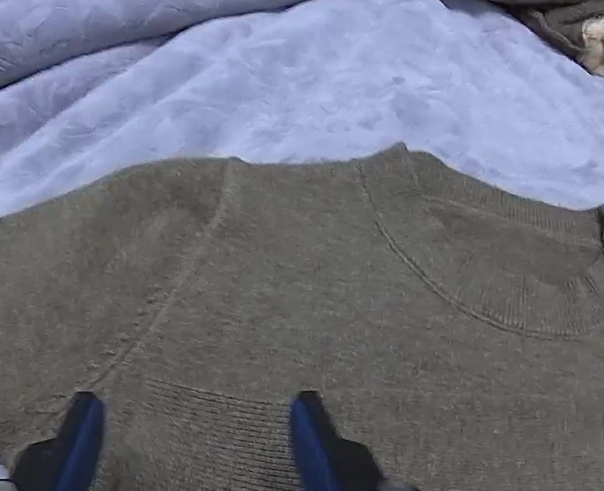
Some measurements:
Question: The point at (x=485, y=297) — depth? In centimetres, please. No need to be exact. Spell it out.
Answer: Twenty-two centimetres

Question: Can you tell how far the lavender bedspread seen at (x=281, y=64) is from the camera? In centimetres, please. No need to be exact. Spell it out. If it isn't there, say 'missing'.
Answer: Thirty-four centimetres

